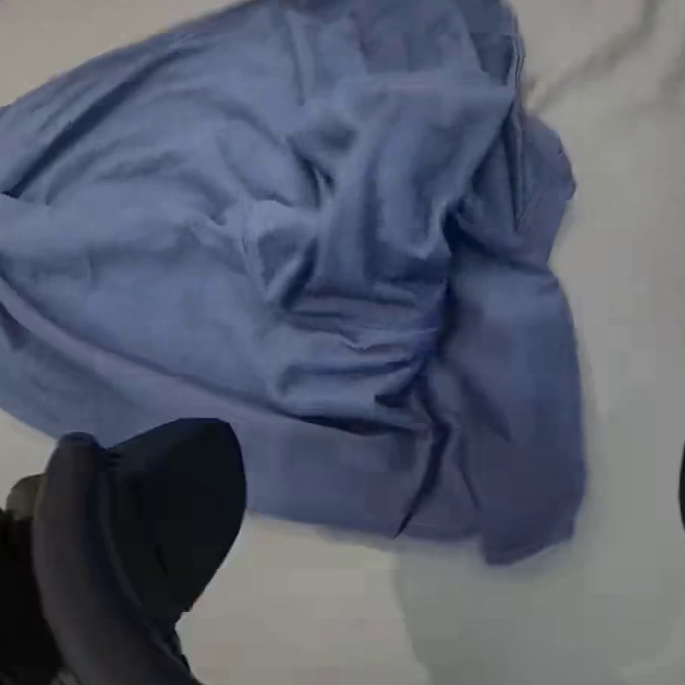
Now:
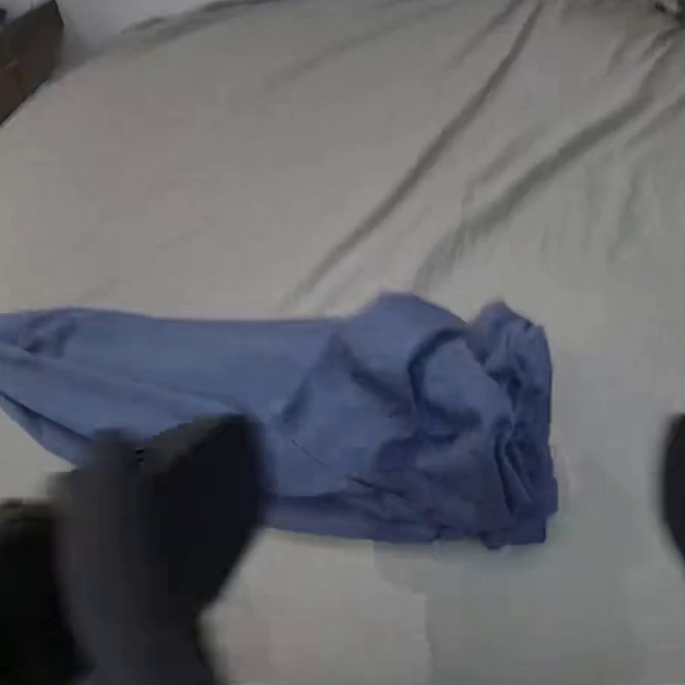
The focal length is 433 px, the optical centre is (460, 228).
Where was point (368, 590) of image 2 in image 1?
[303, 582]
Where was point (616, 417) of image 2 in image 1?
[676, 332]
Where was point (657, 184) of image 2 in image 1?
out of view
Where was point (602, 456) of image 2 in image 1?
[655, 393]
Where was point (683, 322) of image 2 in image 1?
out of view
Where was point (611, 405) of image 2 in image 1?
[670, 313]
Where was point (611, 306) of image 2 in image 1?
[667, 167]
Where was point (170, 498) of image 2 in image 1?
on the gripper
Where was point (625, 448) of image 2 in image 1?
out of view
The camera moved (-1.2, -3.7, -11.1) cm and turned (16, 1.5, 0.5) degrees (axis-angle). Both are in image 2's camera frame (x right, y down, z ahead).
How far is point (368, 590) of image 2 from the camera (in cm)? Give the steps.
Match in image 1: (303, 582)
Lens distortion: too large to triangulate
Depth ≈ 19.8 cm
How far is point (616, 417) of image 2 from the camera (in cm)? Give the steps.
Match in image 1: (676, 332)
Lens distortion: too large to triangulate
Depth ≈ 28.2 cm
